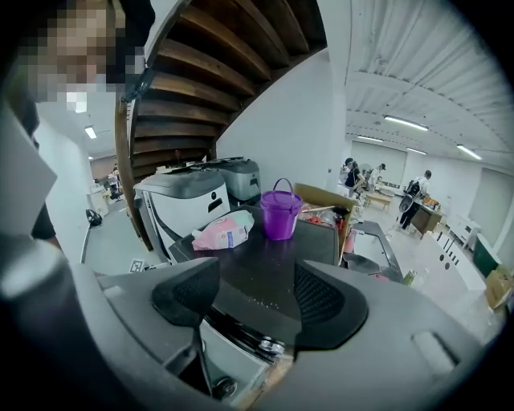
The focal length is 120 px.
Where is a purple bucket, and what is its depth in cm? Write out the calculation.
Position in the image: (281, 207)
Opposite edges: (262, 209), (300, 209)
Apparent size = 300 - 262 = 38 px
Actual size: about 14.4 cm
Distance from the camera = focal length * actual size / apparent size = 120 * 14.4 / 38 = 45.5 cm
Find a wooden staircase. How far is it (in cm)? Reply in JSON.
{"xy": [210, 93], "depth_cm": 94.0}
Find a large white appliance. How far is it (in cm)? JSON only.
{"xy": [177, 201], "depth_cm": 58.5}
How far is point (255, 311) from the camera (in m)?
0.23
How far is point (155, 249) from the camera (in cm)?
84.4
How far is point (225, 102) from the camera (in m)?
1.14
